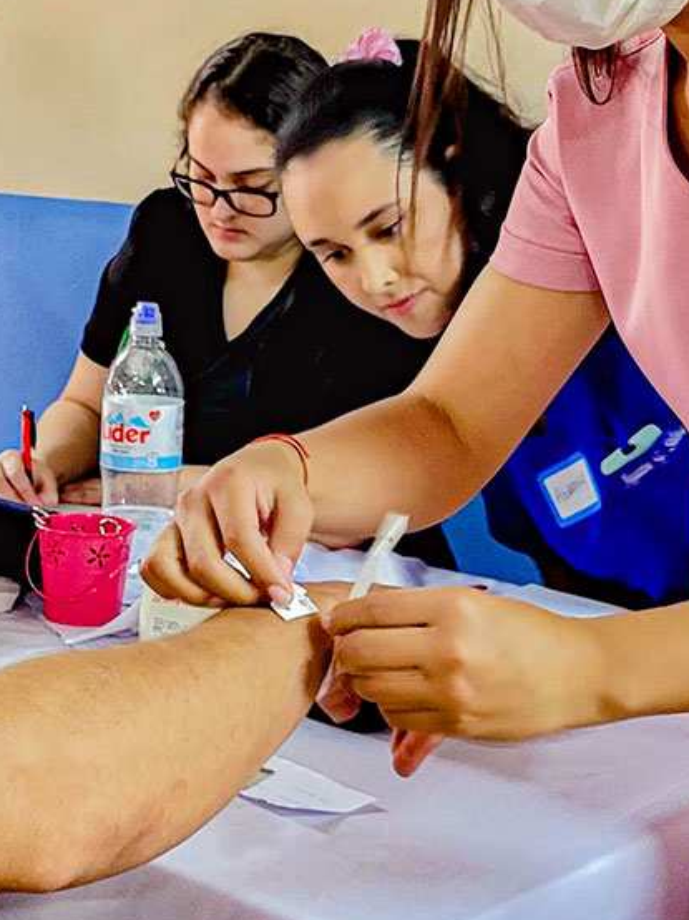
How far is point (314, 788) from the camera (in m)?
1.250
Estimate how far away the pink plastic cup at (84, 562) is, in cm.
160.2
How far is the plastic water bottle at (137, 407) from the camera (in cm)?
208.6
